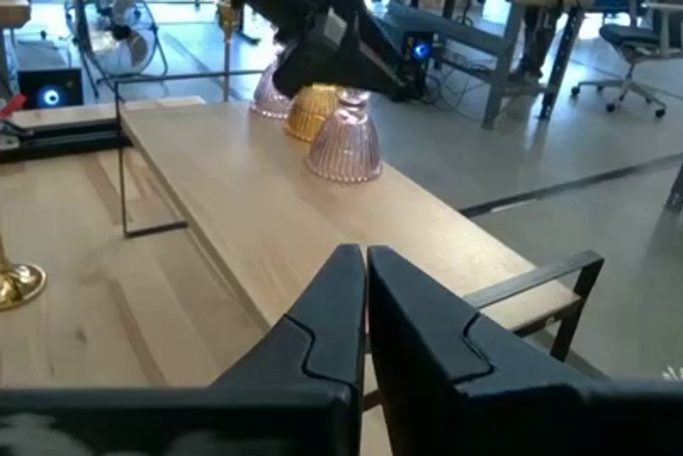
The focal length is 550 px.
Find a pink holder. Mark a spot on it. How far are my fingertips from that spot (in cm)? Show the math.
Where the fingertips would meet: pixel (376, 274), depth ≈ 10.9 cm
Pink holder: pixel (344, 140), depth ≈ 47.7 cm
Ahead = object depth − fingertip depth = 47.7 − 10.9 = 36.8 cm
Right of the fingertips ≈ 0.8 cm
Down from the fingertips ≈ -5.3 cm
Straight-line distance = √(ahead² + right² + down²) = √(36.8² + 0.8² + (-5.3)²) = 37.2 cm
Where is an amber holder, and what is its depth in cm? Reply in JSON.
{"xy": [313, 111], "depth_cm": 53.0}
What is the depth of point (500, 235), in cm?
236.3
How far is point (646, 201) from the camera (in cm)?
279.5
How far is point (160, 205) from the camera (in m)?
0.680
